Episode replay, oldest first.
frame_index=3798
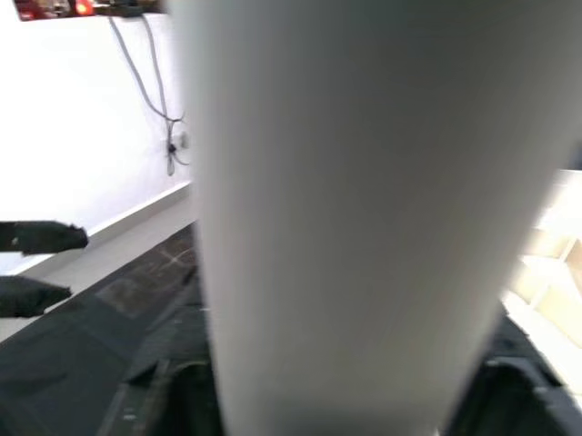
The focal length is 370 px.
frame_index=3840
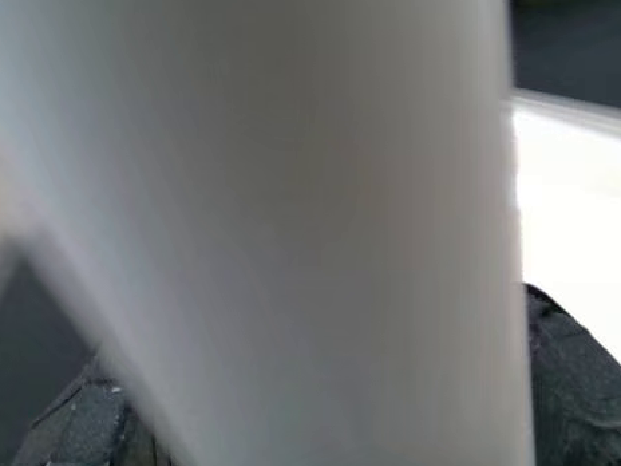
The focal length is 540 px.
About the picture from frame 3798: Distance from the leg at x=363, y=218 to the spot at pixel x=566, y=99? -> 1.0 in
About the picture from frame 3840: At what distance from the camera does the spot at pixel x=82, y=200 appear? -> 2.3 in
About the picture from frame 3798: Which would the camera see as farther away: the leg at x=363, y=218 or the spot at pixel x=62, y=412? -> the spot at pixel x=62, y=412
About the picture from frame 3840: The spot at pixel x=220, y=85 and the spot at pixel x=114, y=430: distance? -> 1.7 in
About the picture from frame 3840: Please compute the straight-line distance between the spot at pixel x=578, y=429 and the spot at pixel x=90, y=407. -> 2.3 in
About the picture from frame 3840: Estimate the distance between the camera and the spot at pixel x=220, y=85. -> 1.9 in
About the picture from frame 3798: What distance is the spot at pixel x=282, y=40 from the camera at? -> 1.6 in
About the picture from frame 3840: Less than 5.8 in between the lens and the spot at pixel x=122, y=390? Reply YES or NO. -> YES
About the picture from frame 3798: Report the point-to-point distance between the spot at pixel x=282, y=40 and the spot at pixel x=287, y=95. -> 0.2 in
